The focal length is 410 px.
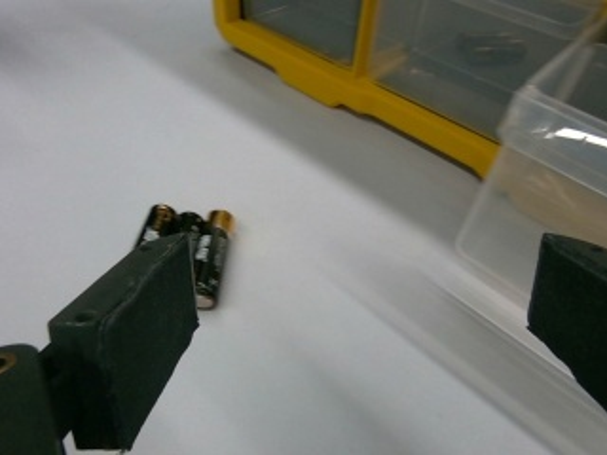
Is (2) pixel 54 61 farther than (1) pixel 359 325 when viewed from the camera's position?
Yes

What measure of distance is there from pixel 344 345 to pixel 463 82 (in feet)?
0.529

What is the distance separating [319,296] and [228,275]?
0.142 feet

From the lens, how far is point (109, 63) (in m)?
0.318

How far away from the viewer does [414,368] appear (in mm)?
165

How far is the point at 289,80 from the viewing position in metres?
0.303

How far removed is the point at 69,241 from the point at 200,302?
7.7 cm

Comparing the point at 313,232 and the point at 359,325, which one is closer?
the point at 359,325

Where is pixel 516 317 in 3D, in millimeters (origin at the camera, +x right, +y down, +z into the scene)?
(98, 41, 182)

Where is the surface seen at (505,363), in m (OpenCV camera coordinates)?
(0.085, 0.057, 0.168)

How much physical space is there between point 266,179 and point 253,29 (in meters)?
0.144

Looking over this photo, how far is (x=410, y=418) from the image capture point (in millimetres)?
153

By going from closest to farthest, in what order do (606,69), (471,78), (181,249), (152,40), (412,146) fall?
(181,249)
(606,69)
(471,78)
(412,146)
(152,40)

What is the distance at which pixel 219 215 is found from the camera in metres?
0.202

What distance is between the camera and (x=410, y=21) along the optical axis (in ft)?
0.758

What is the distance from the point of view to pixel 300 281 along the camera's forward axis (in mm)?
192

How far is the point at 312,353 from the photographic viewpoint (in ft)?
0.552

